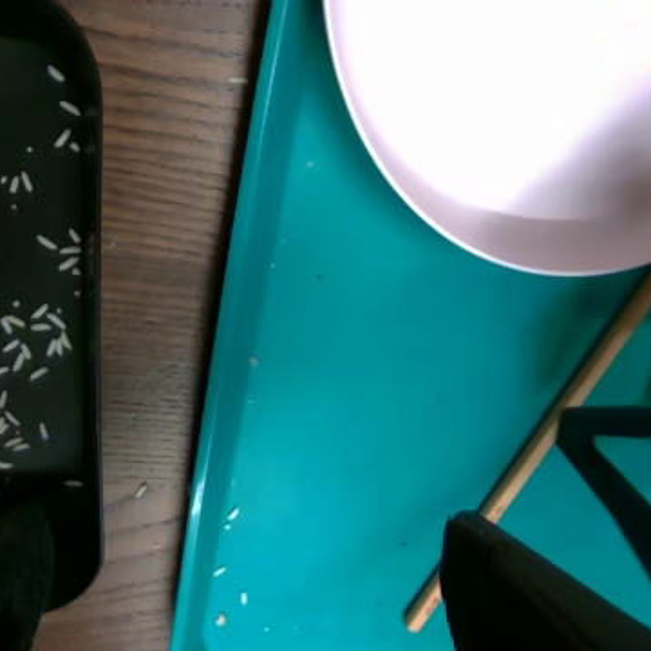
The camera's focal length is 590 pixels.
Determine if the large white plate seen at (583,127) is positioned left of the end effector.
no
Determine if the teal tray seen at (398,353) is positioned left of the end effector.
no
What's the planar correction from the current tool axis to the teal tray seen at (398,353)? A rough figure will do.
right by 6 centimeters, down by 3 centimeters
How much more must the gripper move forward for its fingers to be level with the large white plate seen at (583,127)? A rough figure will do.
14 centimeters
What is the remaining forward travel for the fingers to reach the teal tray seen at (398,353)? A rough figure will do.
12 centimeters
